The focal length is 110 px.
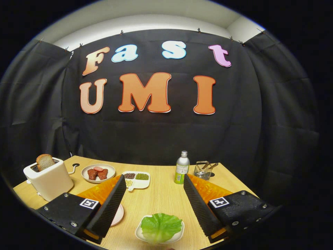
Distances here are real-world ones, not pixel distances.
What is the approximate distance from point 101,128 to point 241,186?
102.1 centimetres

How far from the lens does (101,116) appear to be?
0.78 metres

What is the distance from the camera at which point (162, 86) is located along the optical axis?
73.7 centimetres

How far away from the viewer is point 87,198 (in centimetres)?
6.0

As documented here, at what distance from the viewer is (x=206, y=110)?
75.6 centimetres

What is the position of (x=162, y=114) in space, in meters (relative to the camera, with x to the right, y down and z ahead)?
(-0.024, -0.082, 0.763)

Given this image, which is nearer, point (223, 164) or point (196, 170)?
point (196, 170)

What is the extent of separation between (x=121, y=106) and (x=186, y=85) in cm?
49.1

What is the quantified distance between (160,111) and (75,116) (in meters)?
0.80

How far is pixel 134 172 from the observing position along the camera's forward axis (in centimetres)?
56.4

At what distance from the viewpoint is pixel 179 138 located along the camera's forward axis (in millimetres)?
778

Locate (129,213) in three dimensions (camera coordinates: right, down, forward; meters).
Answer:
(-0.122, 0.355, 0.266)

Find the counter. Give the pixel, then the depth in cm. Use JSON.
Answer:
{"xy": [159, 199], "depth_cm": 36.3}

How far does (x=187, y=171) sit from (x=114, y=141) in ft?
1.98

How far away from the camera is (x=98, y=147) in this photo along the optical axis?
0.82 meters

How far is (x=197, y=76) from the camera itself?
72.7cm

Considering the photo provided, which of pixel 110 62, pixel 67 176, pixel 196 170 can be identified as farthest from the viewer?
pixel 110 62

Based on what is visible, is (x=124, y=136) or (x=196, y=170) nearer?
(x=196, y=170)
